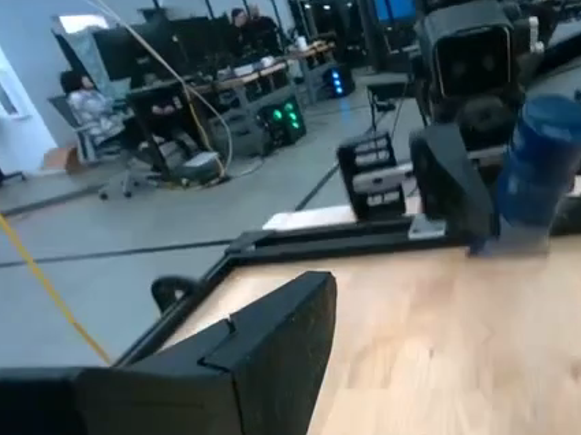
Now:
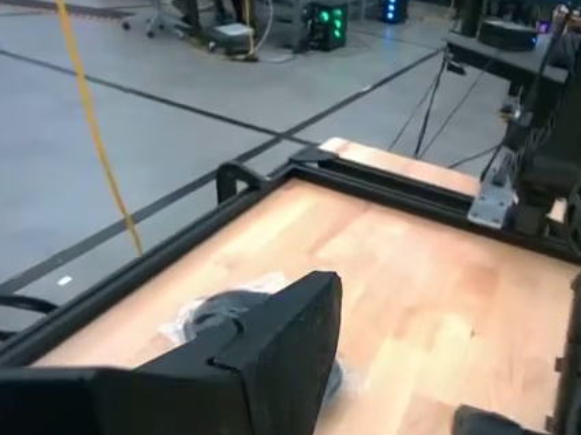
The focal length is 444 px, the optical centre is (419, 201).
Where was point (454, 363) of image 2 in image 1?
[414, 390]
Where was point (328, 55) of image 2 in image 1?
[294, 147]
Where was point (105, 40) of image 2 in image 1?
[87, 216]
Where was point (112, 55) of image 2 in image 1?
[97, 227]
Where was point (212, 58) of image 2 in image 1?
[189, 192]
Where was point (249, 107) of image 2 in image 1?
[234, 223]
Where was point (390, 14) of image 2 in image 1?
[338, 89]
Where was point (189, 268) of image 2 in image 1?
hidden
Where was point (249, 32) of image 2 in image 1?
[215, 156]
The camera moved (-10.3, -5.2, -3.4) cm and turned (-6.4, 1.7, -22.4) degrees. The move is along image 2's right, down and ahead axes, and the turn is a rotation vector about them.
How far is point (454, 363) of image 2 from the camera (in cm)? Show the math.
In image 1: (414, 390)
Lens distortion: small
Corrected for the turn = (414, 390) rotated by (6.4, -1.7, 22.4) degrees = (342, 318)
Disparity in x = 342 - 454 = -112 px
Pixels from centre = 342 - 419 = -77 px
Depth = (focal length * move right - pixels from centre * move ahead) / disparity = (444 * (-10.3) - (-77) * (-3.4)) / (-112) = (-4573.2 - 261.8) / (-112) = -4835 / (-112) = 43.2 cm
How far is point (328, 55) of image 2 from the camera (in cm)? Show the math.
In image 1: (294, 147)
Lens distortion: small
Corrected for the turn = (294, 147) rotated by (6.4, -1.7, 22.4) degrees = (317, 48)
Disparity in x = 317 - 328 = -11 px
Pixels from centre = 317 - 419 = -102 px
Depth = (focal length * move right - pixels from centre * move ahead) / disparity = (444 * (-10.3) - (-102) * (-3.4)) / (-11) = (-4573.2 - 346.8) / (-11) = -4920 / (-11) = 447.3 cm
